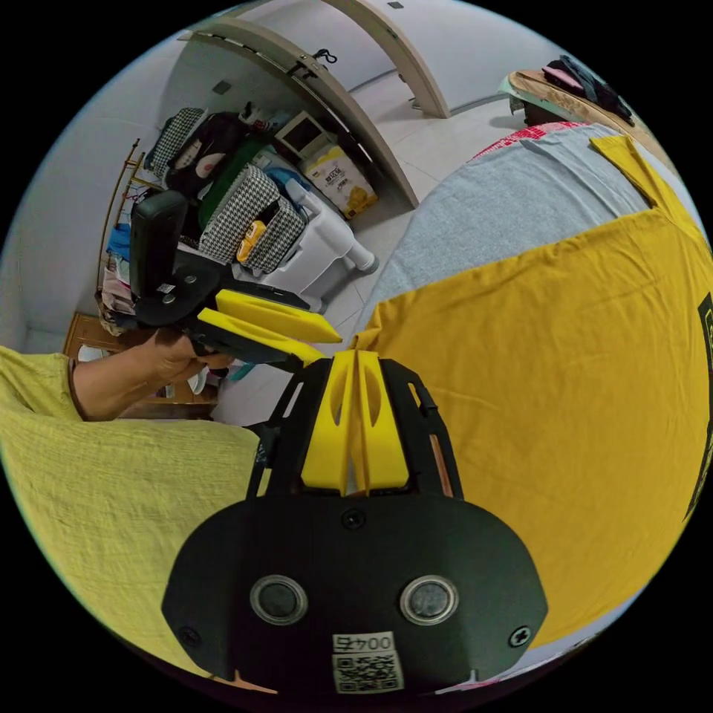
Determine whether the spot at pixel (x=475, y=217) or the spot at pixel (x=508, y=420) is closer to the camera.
The spot at pixel (x=508, y=420).

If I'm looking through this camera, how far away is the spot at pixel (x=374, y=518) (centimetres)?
The camera is 4.5 centimetres from the spot at pixel (x=374, y=518).

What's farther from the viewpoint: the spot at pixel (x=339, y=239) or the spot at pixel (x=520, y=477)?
I think the spot at pixel (x=339, y=239).

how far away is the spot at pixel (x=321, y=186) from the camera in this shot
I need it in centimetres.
Somewhere near 120.3 centimetres.

